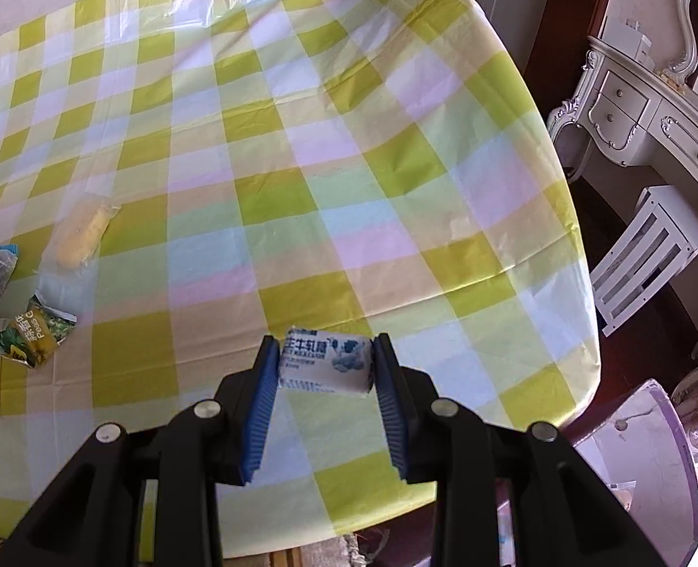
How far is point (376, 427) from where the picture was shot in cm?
16.4

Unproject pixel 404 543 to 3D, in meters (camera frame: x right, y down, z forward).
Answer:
(0.037, 0.160, 0.161)

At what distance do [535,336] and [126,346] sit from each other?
262 mm

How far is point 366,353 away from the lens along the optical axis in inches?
4.57

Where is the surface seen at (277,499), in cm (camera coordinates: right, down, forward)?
(-3.2, 10.4, 13.6)

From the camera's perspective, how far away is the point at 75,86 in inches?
11.57

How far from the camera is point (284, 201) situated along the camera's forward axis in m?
0.25

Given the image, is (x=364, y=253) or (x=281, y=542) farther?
(x=364, y=253)

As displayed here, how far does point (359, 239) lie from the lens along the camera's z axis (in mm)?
235

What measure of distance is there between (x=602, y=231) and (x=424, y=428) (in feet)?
5.86

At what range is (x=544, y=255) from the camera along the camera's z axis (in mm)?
217

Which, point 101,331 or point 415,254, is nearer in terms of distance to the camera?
point 101,331

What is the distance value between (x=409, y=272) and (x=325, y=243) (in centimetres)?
6.0

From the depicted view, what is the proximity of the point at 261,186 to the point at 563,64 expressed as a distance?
4.801 feet

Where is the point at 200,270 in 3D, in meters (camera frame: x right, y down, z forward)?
(-0.096, -0.008, 0.204)

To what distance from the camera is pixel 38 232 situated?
19.9cm

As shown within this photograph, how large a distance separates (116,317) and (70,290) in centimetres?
5.1

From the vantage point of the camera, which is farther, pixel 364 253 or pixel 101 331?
pixel 364 253

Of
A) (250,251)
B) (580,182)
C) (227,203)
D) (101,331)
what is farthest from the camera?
(580,182)

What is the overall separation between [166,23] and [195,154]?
29.8cm

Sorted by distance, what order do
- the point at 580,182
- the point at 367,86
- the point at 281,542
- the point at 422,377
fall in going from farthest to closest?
the point at 580,182 > the point at 367,86 > the point at 281,542 > the point at 422,377

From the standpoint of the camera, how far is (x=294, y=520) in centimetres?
13.1

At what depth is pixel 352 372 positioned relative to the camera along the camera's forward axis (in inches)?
4.44
